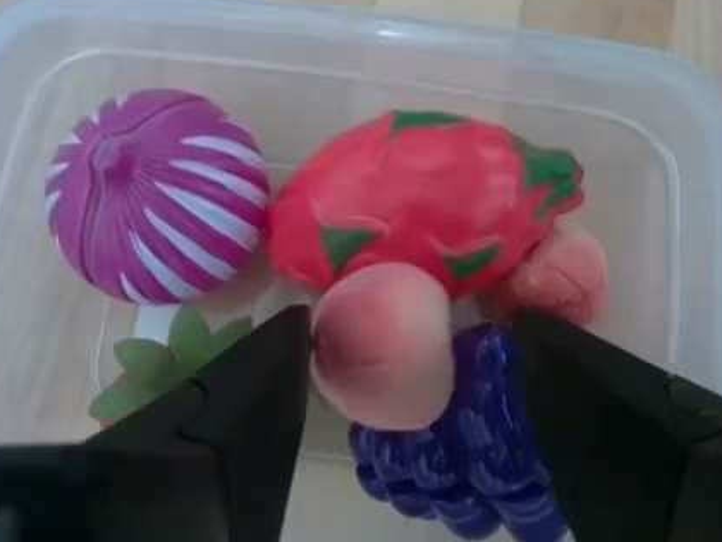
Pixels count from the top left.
In this image, is the magenta striped ball narrower than 3in? Answer yes or no.

Yes.

Estimate how far from the lens the red-pink fruit located at <422, 207> is. Answer in inches.

4.6in.

Where along the depth axis is the small peach-coloured fruit located at <384, 341>, counting from the camera, in inches?

4.1in.

Estimate how far from the lens the magenta striped ball is. Answer in inches.

4.9in.

